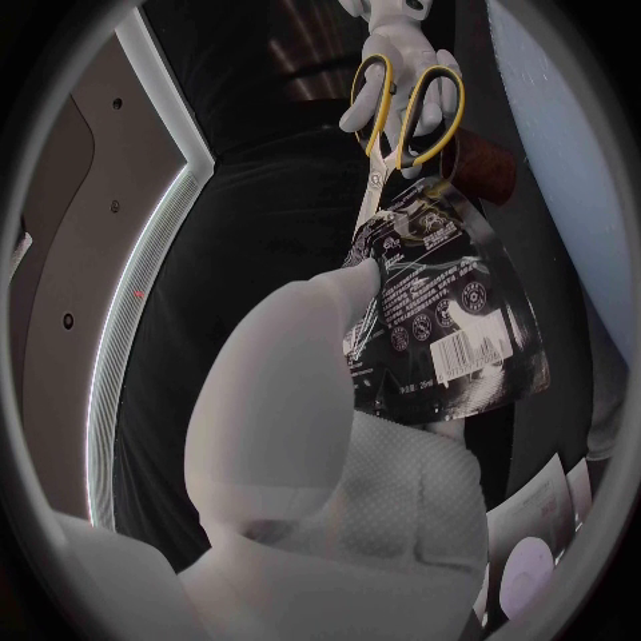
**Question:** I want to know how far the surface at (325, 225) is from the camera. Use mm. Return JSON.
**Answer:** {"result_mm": 702}

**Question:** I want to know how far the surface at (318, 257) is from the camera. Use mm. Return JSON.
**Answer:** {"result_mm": 666}

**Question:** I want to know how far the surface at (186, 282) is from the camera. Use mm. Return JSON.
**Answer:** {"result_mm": 835}

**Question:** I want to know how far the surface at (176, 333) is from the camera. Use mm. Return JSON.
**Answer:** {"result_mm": 745}

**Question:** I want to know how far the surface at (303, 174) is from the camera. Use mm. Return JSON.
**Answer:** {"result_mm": 842}

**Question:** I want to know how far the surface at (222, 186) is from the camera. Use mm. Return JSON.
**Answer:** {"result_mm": 1048}

